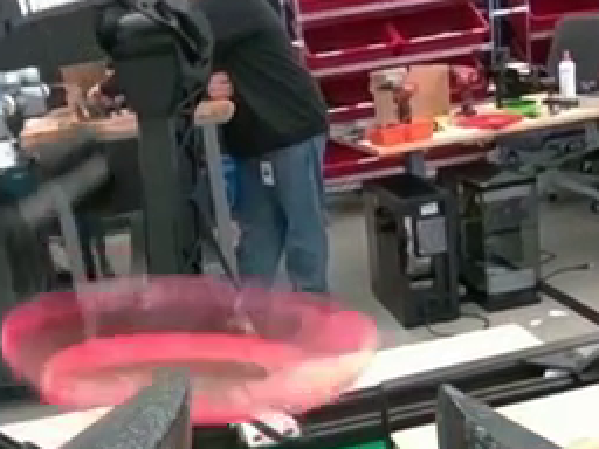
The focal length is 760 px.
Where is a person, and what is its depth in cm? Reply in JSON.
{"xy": [263, 104], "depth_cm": 251.8}
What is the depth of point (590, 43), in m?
3.32
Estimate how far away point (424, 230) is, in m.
2.73
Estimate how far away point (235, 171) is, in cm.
273.7
